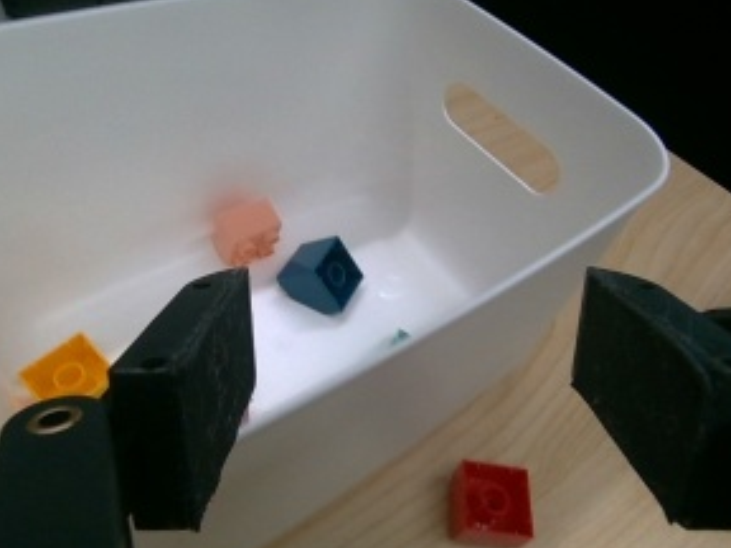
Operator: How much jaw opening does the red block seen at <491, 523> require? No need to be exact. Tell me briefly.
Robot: Best guess: 3 centimetres.
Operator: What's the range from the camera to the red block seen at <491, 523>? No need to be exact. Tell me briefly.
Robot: Approximately 25 centimetres.
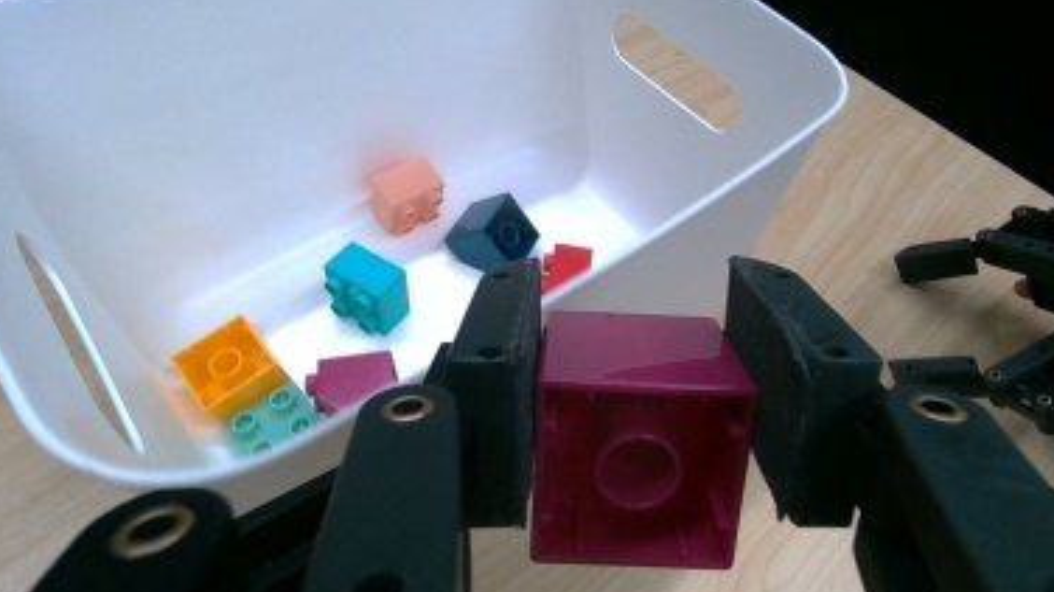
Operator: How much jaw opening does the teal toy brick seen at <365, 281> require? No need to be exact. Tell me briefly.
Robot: Best guess: 4 centimetres.
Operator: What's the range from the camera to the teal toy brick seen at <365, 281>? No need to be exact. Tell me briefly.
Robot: Approximately 27 centimetres.
